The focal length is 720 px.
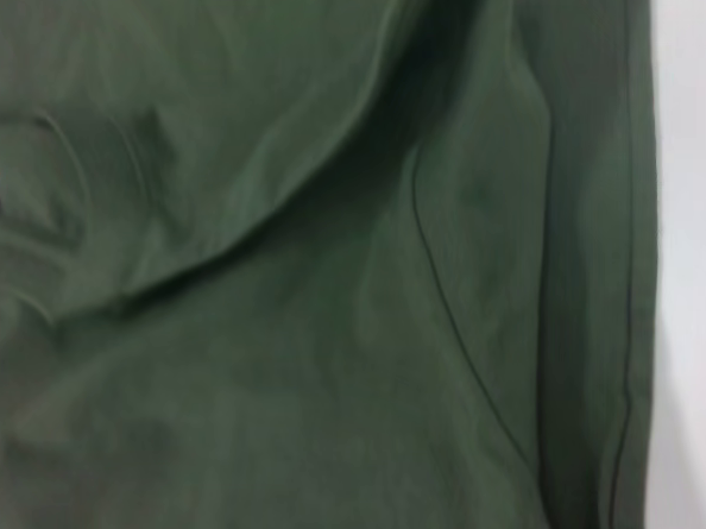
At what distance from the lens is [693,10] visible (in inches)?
9.51

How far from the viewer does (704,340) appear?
0.211m

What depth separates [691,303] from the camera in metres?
0.214

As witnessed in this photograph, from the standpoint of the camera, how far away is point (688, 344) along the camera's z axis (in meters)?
0.211

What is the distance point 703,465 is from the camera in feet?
0.659
